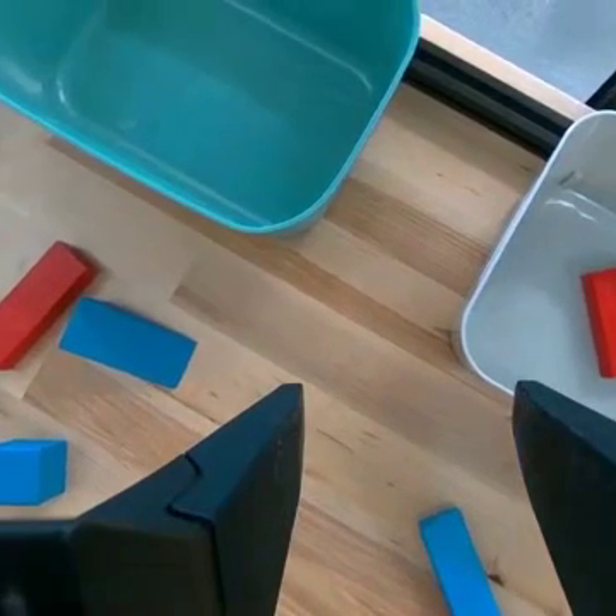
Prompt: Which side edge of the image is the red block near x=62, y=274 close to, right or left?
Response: left

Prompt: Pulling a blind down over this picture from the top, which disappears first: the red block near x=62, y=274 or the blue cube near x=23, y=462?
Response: the red block

